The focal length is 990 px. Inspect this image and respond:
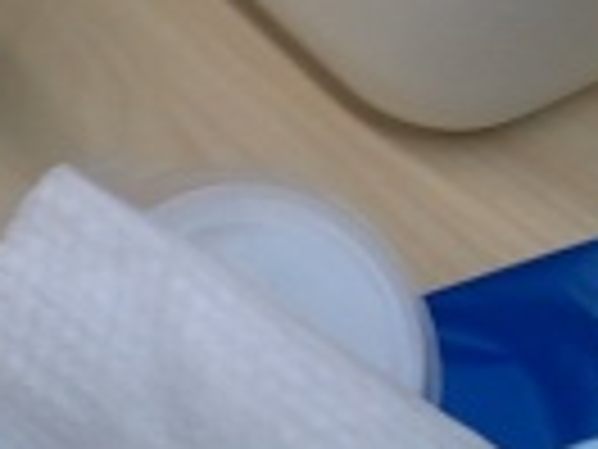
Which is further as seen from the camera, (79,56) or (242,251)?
(79,56)

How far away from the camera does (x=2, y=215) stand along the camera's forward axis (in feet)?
0.699

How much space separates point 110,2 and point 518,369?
155mm

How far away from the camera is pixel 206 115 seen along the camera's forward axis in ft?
0.795

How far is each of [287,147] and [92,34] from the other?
0.197ft

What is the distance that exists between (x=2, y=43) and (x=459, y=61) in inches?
4.39

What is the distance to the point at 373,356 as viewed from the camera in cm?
15.6

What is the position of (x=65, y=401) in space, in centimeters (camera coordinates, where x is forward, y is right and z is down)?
(12.5, -3.1, 2.3)

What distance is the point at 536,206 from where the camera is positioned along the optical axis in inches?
9.52

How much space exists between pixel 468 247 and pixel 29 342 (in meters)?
0.126

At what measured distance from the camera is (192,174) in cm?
23.0

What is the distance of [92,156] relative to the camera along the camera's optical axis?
0.749ft

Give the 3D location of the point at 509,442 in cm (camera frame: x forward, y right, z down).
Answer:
(15.8, 3.3, 3.5)

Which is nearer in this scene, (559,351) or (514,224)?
(559,351)

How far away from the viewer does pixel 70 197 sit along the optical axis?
138 millimetres

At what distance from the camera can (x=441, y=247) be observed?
0.229 metres

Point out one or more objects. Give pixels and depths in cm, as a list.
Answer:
- white wipe (188, 401): 12.2 cm
